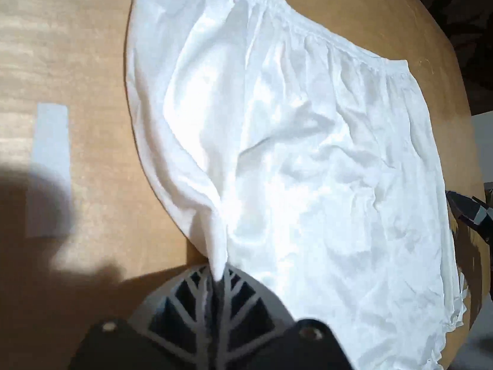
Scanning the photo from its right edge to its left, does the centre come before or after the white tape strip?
before
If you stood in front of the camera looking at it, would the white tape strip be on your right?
yes
